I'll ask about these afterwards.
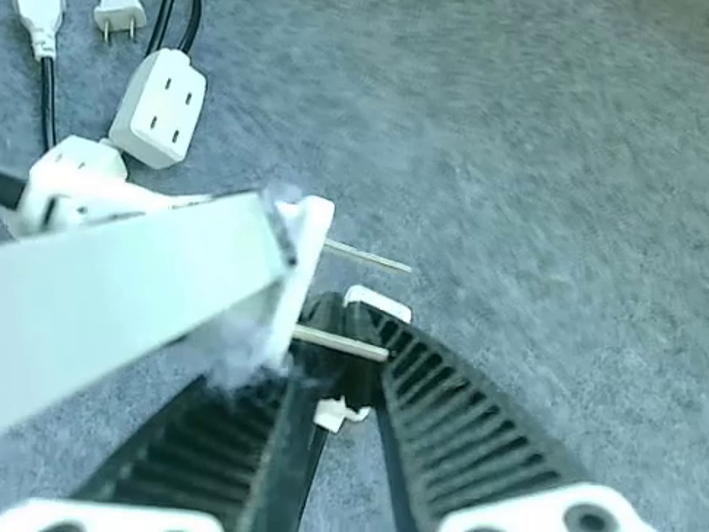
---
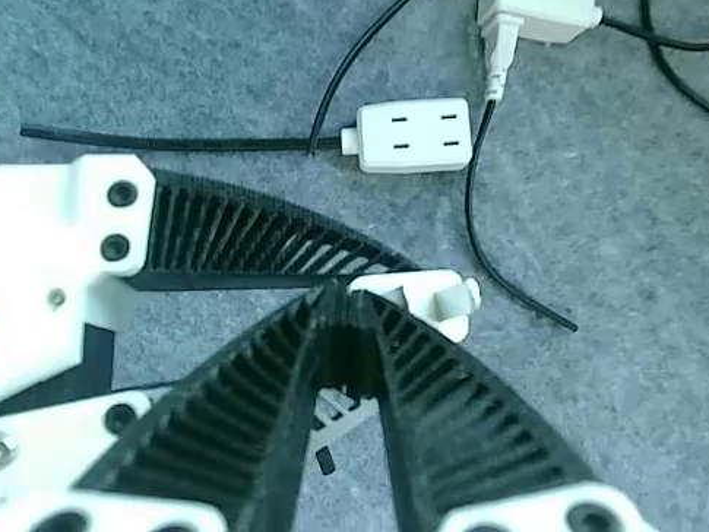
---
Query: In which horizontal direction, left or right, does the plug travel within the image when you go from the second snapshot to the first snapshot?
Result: Left.
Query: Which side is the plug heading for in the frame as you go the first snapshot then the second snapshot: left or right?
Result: Right.
